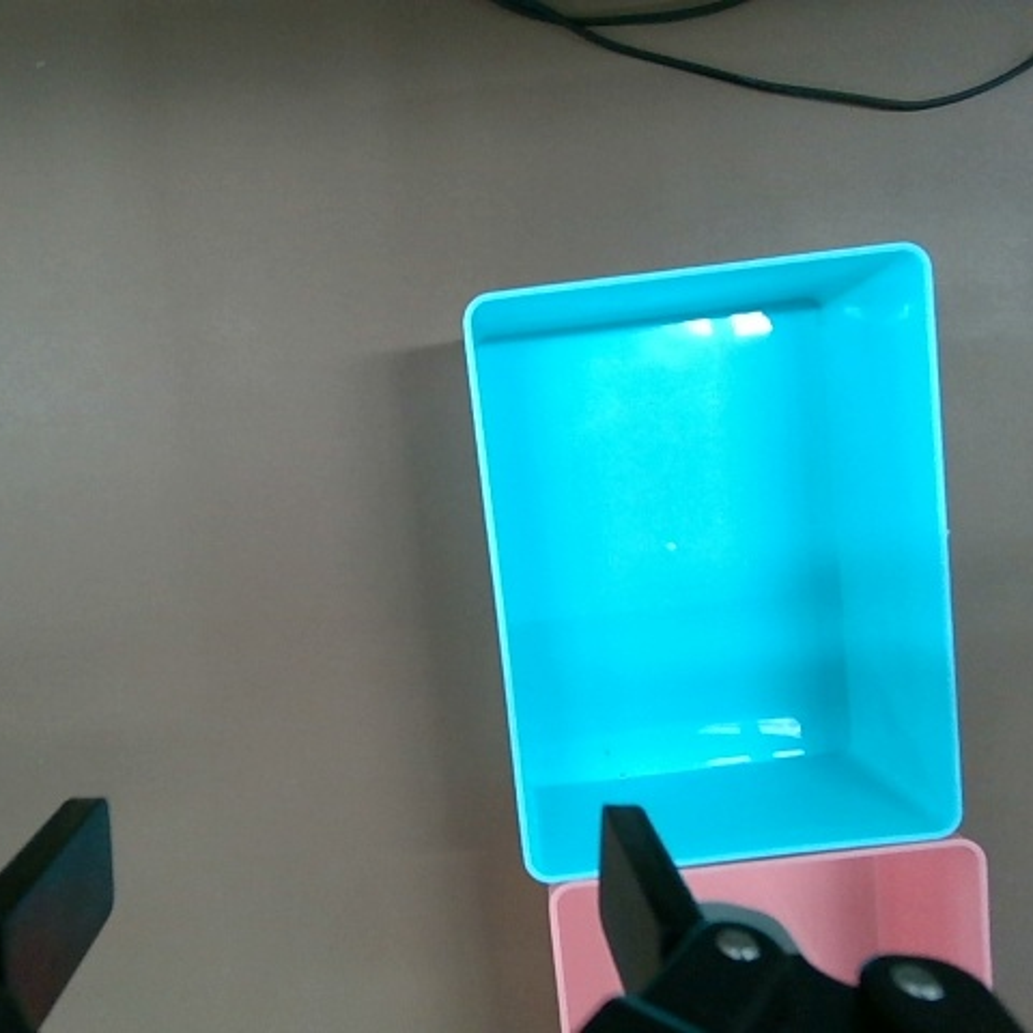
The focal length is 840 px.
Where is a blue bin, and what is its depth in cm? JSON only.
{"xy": [711, 453], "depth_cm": 52.5}
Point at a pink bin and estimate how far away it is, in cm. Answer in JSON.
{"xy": [851, 904], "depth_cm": 55.1}
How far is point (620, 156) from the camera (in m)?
0.515
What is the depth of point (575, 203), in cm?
51.8
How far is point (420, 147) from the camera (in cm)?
51.6
